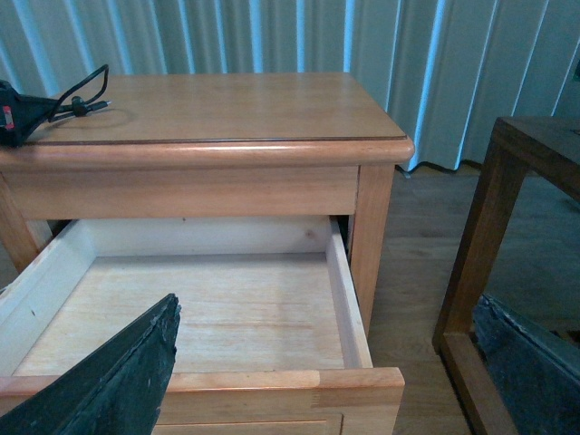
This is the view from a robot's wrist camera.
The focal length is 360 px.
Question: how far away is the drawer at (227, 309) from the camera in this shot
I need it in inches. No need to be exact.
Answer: 17 inches

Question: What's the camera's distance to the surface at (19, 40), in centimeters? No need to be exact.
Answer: 114 centimeters

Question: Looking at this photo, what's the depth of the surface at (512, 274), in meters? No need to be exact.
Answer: 1.05 meters

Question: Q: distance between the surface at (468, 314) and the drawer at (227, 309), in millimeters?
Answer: 519 millimeters

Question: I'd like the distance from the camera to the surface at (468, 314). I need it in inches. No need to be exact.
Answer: 28 inches

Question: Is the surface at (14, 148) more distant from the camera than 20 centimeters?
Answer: yes

